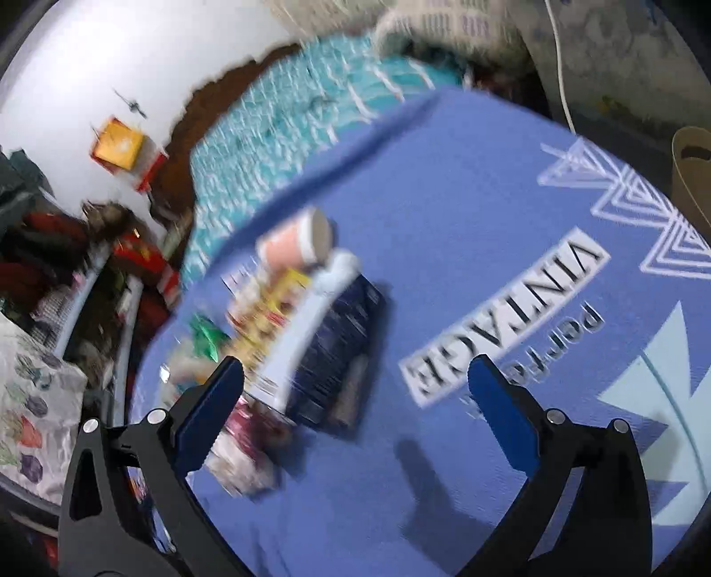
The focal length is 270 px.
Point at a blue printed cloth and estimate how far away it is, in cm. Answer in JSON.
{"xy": [332, 88], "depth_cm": 82.3}
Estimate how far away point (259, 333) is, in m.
0.23
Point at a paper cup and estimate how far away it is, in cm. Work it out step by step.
Location: (302, 241)
Opposite edges: (264, 265), (330, 226)
Size in the image = √((330 - 264)² + (265 - 226)²) = 77 px
True size ≈ 9.3 cm
Depth = focal length × true size / size in the image = 270 × 9.3 / 77 = 32.6 cm
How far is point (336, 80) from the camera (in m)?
0.85
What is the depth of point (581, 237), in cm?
14.8
